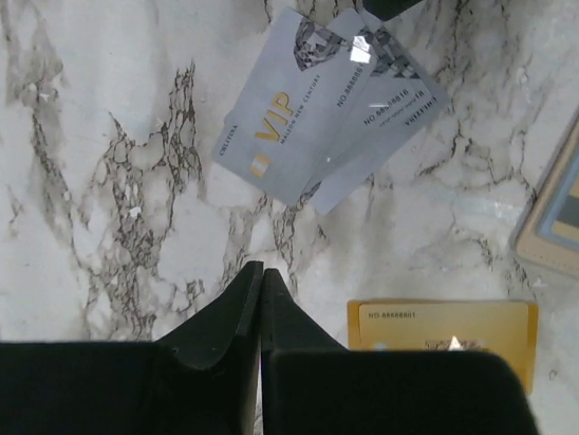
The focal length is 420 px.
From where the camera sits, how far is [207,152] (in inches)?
9.06

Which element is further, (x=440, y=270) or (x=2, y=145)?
(x=2, y=145)

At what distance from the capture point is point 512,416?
1.21 inches

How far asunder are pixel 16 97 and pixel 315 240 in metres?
0.200

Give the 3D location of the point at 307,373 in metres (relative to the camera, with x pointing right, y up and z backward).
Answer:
(0.001, -0.012, -0.032)

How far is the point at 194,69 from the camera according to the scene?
0.727ft

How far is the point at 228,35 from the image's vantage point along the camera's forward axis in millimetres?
214

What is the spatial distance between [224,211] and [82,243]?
9.9 cm

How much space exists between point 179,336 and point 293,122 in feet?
0.503

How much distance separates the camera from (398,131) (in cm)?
20.8

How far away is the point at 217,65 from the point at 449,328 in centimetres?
18.7

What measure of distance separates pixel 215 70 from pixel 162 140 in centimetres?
4.9

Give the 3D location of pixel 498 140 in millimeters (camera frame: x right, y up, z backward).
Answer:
(100, 37, -201)

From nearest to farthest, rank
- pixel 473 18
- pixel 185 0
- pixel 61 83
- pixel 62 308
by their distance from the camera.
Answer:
1. pixel 473 18
2. pixel 185 0
3. pixel 61 83
4. pixel 62 308

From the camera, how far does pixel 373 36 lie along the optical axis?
20.1 cm

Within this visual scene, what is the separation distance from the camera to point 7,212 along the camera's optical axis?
26.4cm

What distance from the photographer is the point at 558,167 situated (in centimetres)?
19.9

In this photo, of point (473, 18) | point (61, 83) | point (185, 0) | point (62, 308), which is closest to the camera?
point (473, 18)

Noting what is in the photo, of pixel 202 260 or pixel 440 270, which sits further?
pixel 202 260

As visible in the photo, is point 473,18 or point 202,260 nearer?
point 473,18

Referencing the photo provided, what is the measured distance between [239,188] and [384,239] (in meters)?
0.084

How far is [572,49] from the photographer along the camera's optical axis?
0.617 ft

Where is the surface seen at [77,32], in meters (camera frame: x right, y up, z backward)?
(-0.119, 0.104, -0.230)
